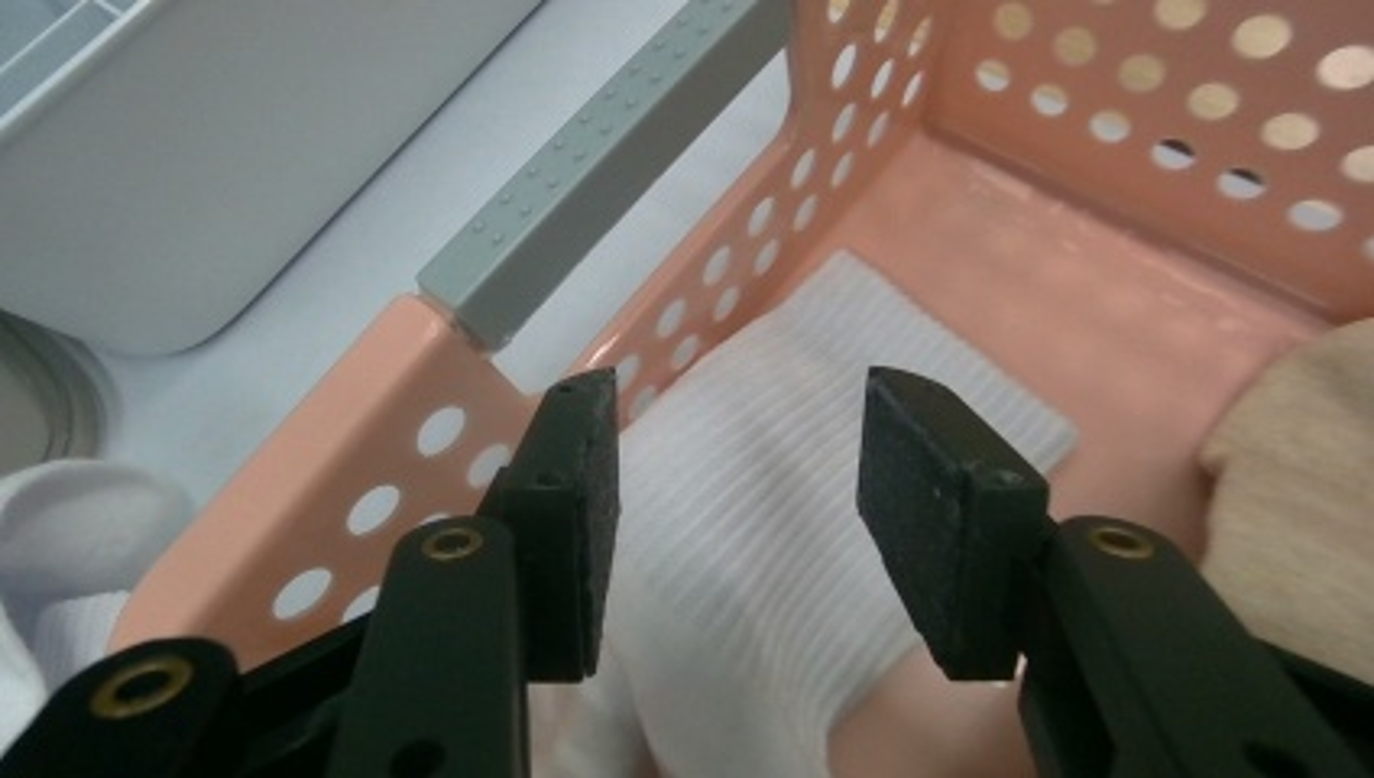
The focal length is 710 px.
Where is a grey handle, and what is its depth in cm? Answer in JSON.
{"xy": [597, 166], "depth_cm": 10.5}
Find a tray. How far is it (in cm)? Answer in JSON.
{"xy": [46, 397], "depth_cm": 20.5}
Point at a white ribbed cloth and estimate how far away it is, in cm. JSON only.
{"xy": [763, 487], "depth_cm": 13.7}
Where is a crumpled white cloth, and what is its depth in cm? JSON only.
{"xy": [53, 536], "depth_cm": 14.4}
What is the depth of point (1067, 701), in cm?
6.3
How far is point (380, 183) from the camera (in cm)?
21.9
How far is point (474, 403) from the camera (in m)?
0.11
